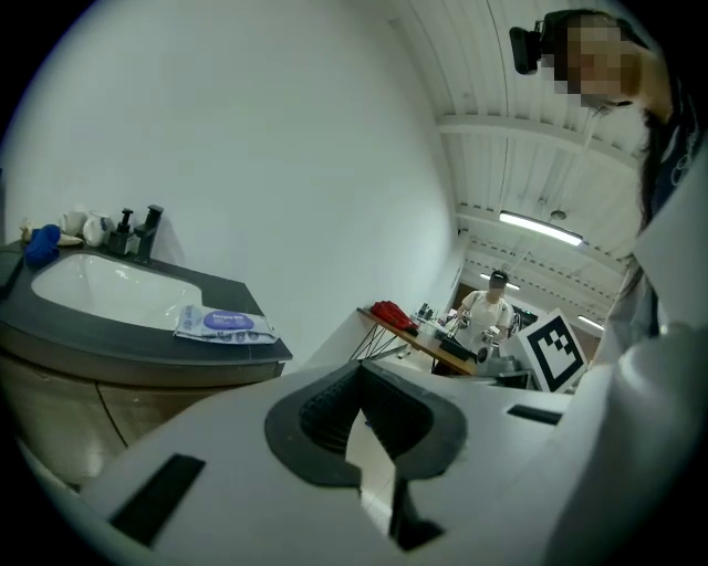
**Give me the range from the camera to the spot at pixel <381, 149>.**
The depth is 92 cm.

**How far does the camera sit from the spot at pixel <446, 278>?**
Depth: 335 cm.

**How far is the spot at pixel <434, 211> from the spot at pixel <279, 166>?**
Estimated: 189 cm.

